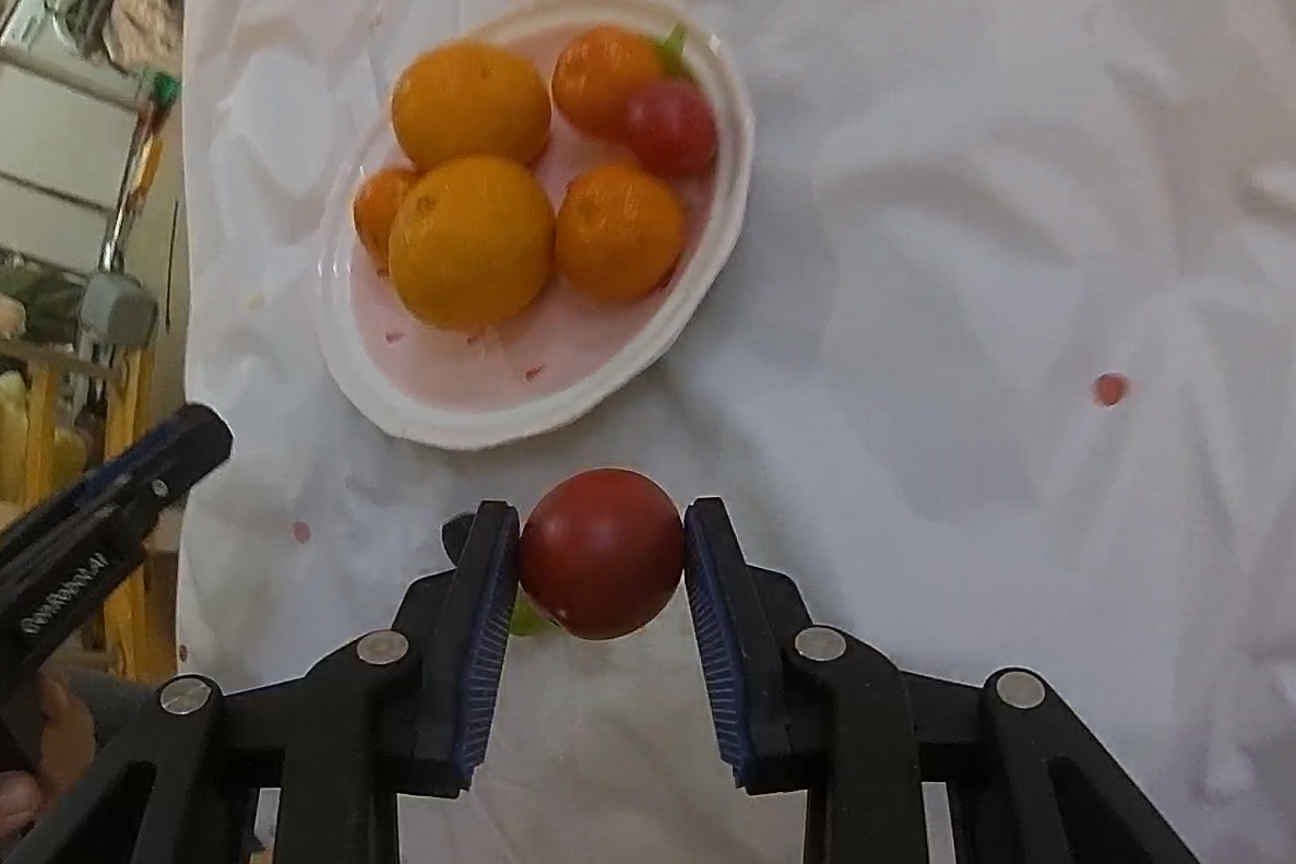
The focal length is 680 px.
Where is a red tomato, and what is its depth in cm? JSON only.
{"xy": [601, 547], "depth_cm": 11.6}
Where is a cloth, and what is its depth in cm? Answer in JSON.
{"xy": [1121, 59], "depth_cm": 14.8}
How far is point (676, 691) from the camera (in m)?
0.178
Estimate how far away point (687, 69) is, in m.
0.230
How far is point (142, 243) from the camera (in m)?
1.876
